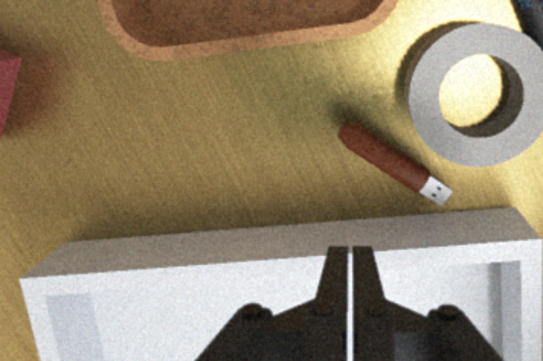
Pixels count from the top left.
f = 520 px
the roll of tape seen at (511,119) or the plug seen at (392,162) closer to end-of-arm tool:
plug
left-right and up-down from the tool axis to the spot at (43,337) (millimeters; count left and up as positive):
[122, -52]
the spot at (43,337) depth along approach from the jaw tips (millimeters):
48
